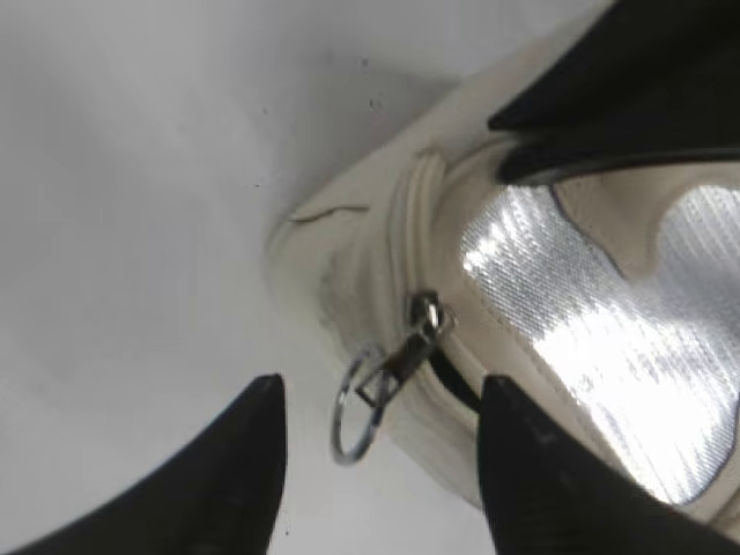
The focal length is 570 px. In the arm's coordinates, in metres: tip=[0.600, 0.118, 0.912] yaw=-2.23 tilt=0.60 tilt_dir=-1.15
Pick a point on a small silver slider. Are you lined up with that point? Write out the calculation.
Small silver slider: at (426, 318)
Spot straight below the gripper: (277, 381)
Error right in the image ≈ 0.010 m
Error up in the image ≈ 0.023 m
Image right, in the arm's axes = (cos(yaw), sin(yaw)) = (cos(-2.23), sin(-2.23)) = (-0.612, -0.790)
Image up, in the arm's axes = (-sin(yaw), cos(yaw)) = (0.790, -0.612)
Move = error right * image right + error up * image up = 0.010 * (-0.612, -0.790) + 0.023 * (0.790, -0.612) = (0.012, -0.022) m
New position = tip + move = (0.600, 0.118) + (0.012, -0.022) = (0.612, 0.096) m
Distance to move = sqrt(0.012^2 + (-0.022)^2) = 0.025 m
Lined up (within 0.02 m)? 0.025 >= 0.02, so no
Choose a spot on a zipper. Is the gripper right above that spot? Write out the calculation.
Zipper: at (406, 249)
Spot straight below the gripper: (277, 381)
Error right in the image ≈ 0.006 m
Error up in the image ≈ 0.038 m
Image right, in the arm's axes = (cos(yaw), sin(yaw)) = (cos(-2.23), sin(-2.23)) = (-0.612, -0.790)
Image up, in the arm's axes = (-sin(yaw), cos(yaw)) = (0.790, -0.612)
Move = error right * image right + error up * image up = 0.006 * (-0.612, -0.790) + 0.038 * (0.790, -0.612) = (0.026, -0.028) m
New position = tip + move = (0.600, 0.118) + (0.026, -0.028) = (0.626, 0.090) m
Distance to move = sqrt(0.026^2 + (-0.028)^2) = 0.038 m
Lined up (within 0.02 m)? 0.038 >= 0.02, so no
